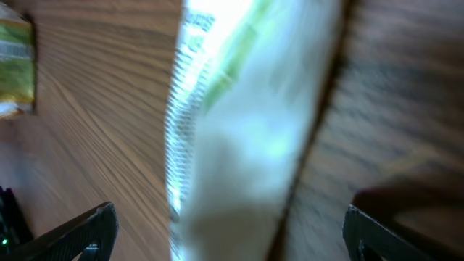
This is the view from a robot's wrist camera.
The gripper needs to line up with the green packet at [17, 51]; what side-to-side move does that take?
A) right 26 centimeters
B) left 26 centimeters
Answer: B
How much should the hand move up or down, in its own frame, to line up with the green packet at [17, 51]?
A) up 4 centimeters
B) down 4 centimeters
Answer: A
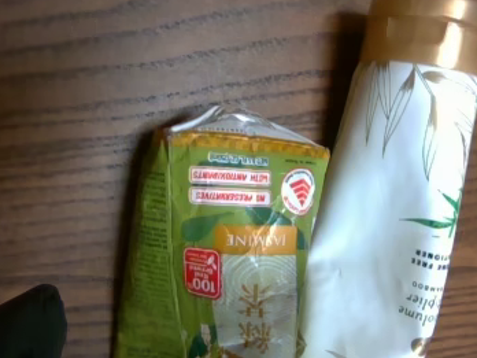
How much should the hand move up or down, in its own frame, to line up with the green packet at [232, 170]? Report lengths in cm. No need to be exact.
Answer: up 1 centimeter
